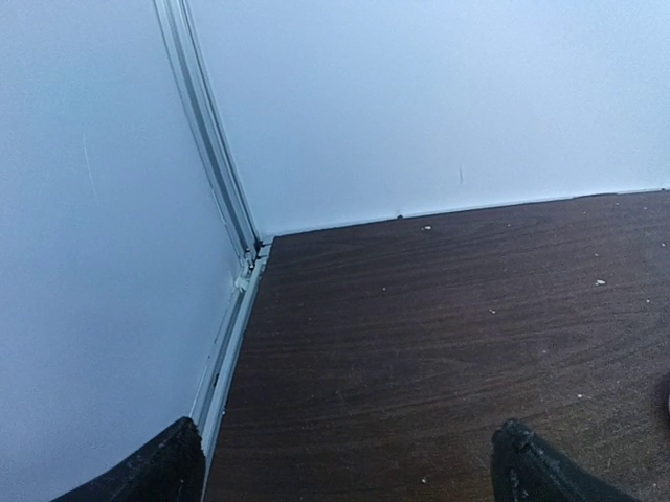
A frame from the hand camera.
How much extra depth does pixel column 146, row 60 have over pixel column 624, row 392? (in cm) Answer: About 9.1 centimetres.
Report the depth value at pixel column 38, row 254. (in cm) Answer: Around 16.2 centimetres.
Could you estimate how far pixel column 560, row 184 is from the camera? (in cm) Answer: Estimated at 45.0 centimetres.
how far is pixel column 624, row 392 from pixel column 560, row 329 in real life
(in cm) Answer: Roughly 8.0 centimetres in a straight line.
